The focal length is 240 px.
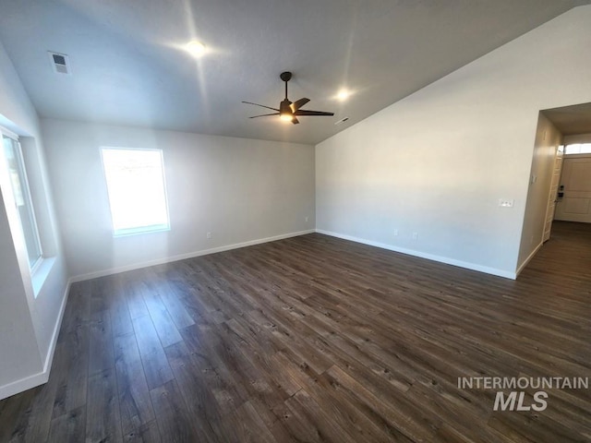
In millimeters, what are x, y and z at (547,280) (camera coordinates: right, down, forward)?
(3659, 853, 3438)

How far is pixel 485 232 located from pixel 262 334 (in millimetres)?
3704

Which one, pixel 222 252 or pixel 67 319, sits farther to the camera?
pixel 222 252

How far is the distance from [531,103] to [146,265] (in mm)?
6477

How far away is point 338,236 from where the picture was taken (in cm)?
623

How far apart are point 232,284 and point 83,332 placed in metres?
1.68

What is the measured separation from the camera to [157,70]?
2.73 m

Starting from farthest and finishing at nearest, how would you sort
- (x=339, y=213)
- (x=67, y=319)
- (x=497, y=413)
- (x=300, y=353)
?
(x=339, y=213) > (x=67, y=319) > (x=300, y=353) > (x=497, y=413)

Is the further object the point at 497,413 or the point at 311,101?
the point at 311,101

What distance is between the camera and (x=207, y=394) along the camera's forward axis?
5.67 feet

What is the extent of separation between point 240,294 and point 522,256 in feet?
14.2

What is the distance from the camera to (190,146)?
15.2 feet

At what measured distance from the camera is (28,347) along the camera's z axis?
182 centimetres

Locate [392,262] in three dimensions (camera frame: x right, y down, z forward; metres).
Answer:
(1.77, 0.74, 4.29)

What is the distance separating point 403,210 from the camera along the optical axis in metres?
4.73

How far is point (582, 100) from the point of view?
281cm

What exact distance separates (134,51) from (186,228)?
3.06 meters

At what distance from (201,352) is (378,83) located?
4351mm

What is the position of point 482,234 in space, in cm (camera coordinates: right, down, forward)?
(297, 21, 375)

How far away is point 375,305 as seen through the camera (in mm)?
2885

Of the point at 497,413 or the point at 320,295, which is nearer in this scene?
the point at 497,413

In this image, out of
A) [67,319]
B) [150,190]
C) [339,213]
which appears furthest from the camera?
[339,213]

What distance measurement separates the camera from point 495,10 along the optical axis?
2.63m
